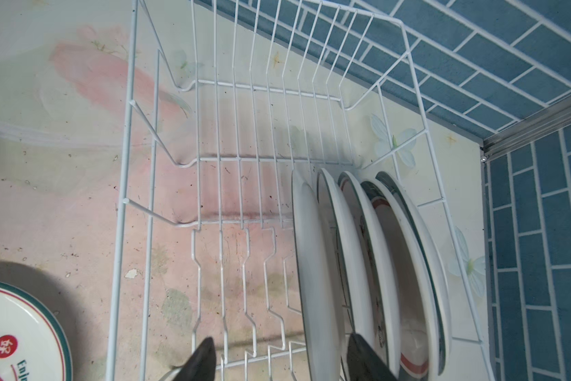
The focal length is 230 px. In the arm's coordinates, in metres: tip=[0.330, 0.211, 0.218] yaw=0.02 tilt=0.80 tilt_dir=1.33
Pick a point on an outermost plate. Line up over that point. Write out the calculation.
Outermost plate: at (315, 278)
Spot straight below the gripper: (234, 310)
Offset right in the picture ≈ 0.030 m
Offset up in the picture ≈ 0.027 m
Picture right, in the arm's axes = (cos(yaw), sin(yaw)) = (cos(0.02), sin(0.02)) = (1.000, 0.020)
Picture up, in the arm's axes = (-sin(yaw), cos(yaw)) = (-0.020, 1.000)
Move = offset right × picture right + offset up × picture up = 0.030 × (1.000, 0.020) + 0.027 × (-0.020, 1.000) = (0.029, 0.028) m
Goal = tip + move = (0.330, 0.211) + (0.029, 0.028) = (0.359, 0.239) m
Length of the move = √(0.029² + 0.028²) = 0.040 m
Already lined up (within 0.02 m)? 0.040 ≥ 0.02, so no
